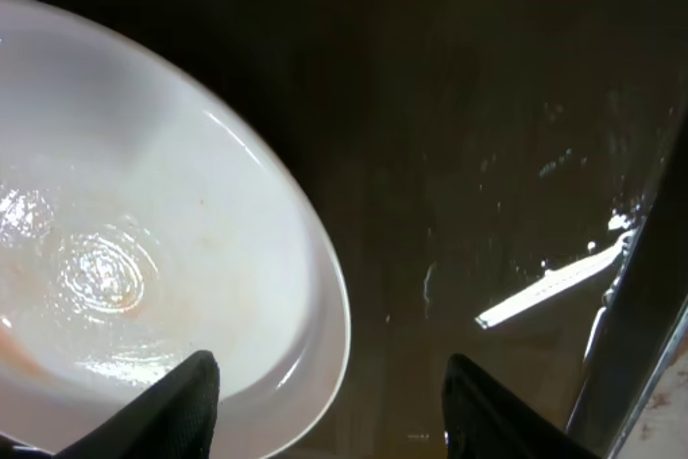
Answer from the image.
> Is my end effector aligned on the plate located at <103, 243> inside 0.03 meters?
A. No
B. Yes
A. No
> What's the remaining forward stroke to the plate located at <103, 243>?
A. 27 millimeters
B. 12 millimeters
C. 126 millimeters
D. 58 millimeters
D. 58 millimeters
